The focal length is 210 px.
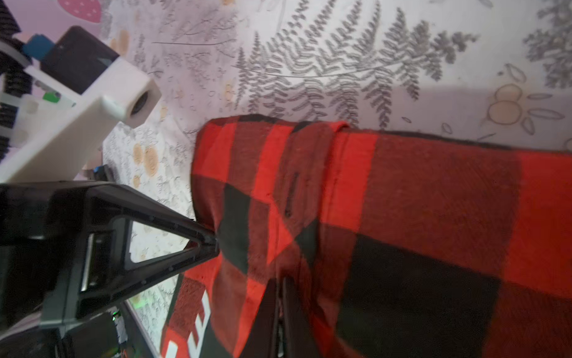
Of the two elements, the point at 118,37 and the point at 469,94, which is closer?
the point at 469,94

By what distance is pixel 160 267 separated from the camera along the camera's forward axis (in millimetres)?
125

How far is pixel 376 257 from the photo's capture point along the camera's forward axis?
0.240ft

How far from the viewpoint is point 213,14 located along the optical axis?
19.2 centimetres

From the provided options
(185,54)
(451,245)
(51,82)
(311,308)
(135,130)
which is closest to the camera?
(451,245)

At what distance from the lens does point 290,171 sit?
0.093 m

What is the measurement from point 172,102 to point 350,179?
24.0 cm

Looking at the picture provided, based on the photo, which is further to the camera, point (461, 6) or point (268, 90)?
point (268, 90)

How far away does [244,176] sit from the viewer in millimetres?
110

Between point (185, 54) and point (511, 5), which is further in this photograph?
point (185, 54)

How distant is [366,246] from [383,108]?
3.16 inches

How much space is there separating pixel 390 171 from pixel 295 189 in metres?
0.037

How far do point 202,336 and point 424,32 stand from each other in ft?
0.749

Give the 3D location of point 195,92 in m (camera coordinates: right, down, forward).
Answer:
(-0.095, -0.085, 0.213)

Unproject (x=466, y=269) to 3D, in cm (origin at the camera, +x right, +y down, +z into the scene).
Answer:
(5.1, 2.4, 6.1)

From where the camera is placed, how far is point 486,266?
0.058 meters

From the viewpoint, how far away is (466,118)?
0.101 metres

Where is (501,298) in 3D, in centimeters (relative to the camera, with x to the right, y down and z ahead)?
(5.7, 2.9, 5.7)

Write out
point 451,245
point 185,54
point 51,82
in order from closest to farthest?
point 451,245
point 51,82
point 185,54

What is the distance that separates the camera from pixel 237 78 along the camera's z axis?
18.0 centimetres

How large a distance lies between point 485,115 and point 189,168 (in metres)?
0.237

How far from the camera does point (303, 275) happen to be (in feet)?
0.285

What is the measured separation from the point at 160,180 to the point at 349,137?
257 millimetres
